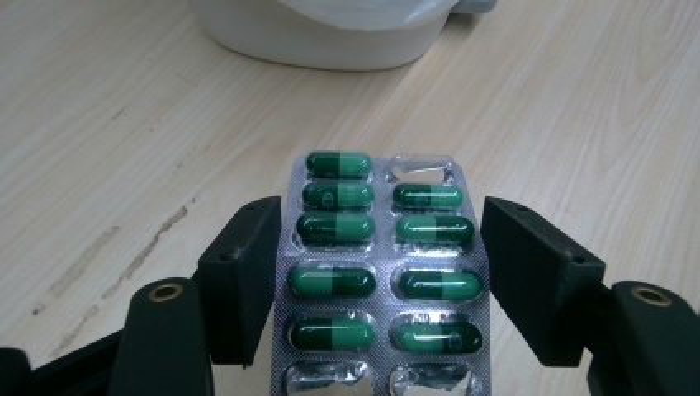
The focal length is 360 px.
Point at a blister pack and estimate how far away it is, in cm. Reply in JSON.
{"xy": [382, 281], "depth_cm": 8.1}
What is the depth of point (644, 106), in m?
0.237
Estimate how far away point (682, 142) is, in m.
0.227
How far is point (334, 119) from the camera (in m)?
0.229
